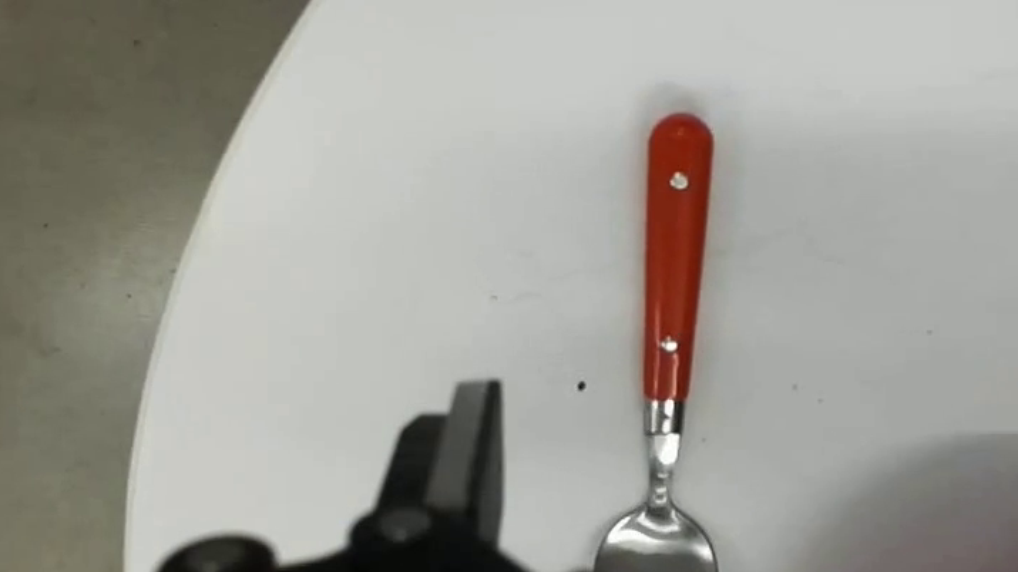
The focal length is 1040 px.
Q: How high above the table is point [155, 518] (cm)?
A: 0.0
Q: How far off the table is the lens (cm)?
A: 27.6
